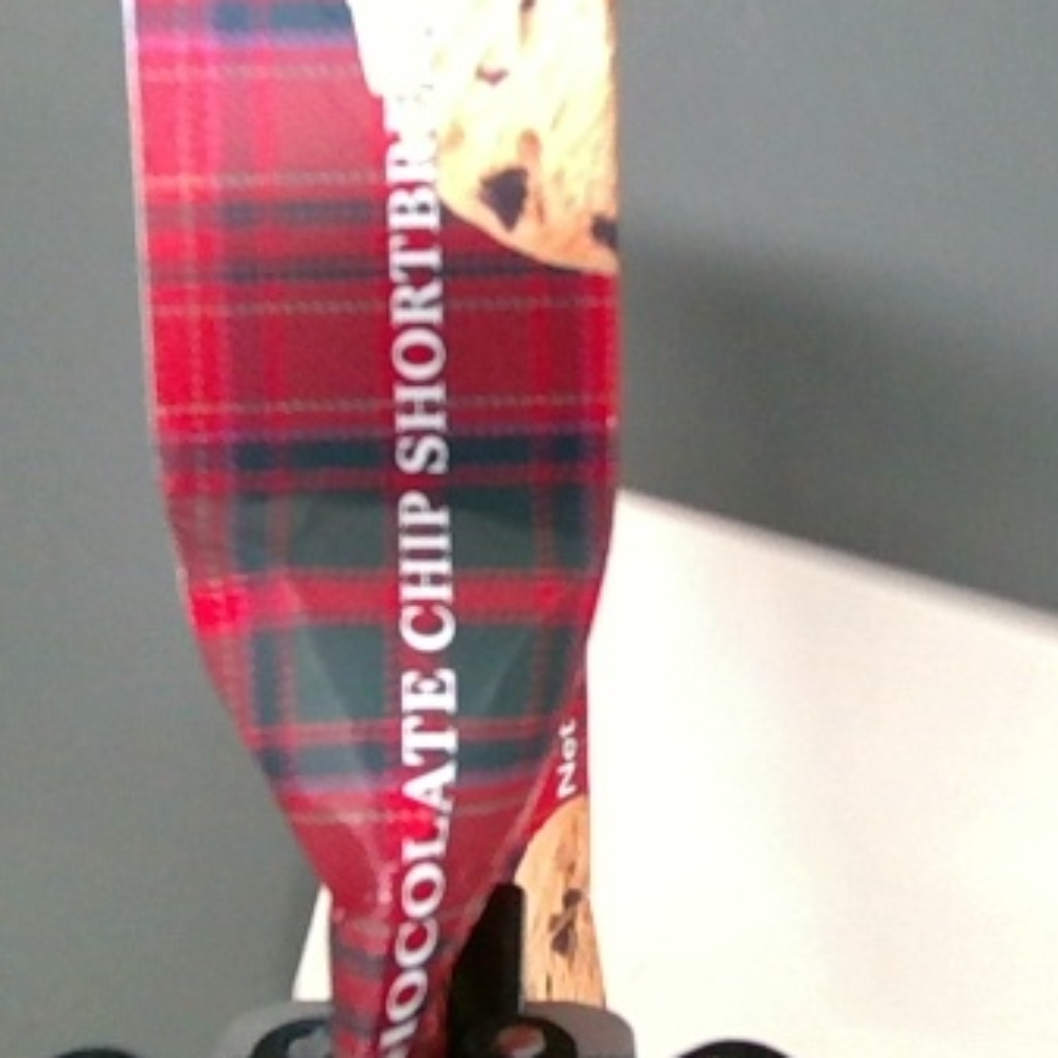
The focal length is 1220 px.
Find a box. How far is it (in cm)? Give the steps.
Position in the image: (390, 491)
Edge pixels: (184, 592), (605, 570)
Size in the image = √((605 − 184)² + (592 − 570)²) = 422 px
Actual size ≈ 3.6 cm
Depth = focal length × actual size ÷ size in the image = 1220 × 3.6 ÷ 422 = 10.4 cm
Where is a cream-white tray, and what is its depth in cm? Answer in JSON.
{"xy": [1015, 874], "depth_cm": 42.1}
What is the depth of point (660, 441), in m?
0.380
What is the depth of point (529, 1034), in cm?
11.7
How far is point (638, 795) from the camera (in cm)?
42.9
